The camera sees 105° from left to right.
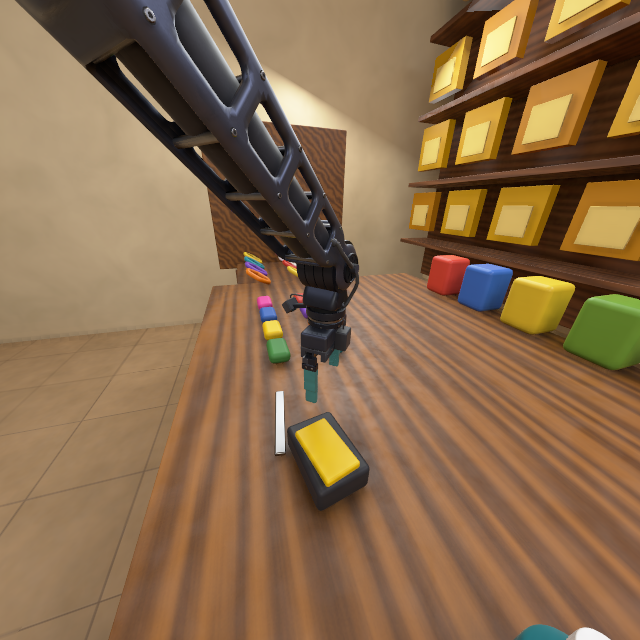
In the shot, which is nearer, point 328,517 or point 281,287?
point 328,517

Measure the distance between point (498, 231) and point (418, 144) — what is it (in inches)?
62.44

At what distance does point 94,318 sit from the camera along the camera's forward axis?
2348mm

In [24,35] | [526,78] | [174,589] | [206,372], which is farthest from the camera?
[24,35]

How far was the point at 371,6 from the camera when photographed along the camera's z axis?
79.14 inches

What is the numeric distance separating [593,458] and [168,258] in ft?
9.269

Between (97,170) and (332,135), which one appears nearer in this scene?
(332,135)

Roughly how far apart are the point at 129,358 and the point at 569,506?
2574 millimetres

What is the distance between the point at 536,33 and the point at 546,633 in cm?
270.1

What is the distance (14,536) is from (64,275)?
2018 millimetres

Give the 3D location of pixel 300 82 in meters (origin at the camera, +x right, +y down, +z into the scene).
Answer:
(-0.166, -2.020, 2.076)

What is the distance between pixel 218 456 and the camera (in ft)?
1.396

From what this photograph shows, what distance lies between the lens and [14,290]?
82.09 inches

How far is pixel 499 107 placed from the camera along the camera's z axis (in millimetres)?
1536

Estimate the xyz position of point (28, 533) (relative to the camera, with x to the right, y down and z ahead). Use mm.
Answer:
(-1140, 835, 954)

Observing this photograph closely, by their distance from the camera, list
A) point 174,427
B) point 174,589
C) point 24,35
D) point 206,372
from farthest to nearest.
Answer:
point 24,35
point 206,372
point 174,427
point 174,589

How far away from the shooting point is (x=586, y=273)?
4.101 ft

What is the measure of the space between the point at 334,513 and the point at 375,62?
3.185 meters

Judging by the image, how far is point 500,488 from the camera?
15.13 inches

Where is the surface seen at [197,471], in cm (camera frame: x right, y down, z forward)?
(-20.1, 24.9, 40.1)

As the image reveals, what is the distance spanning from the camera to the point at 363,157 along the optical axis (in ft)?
8.080

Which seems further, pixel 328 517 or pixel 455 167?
pixel 455 167

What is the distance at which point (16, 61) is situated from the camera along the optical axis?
63.21 inches
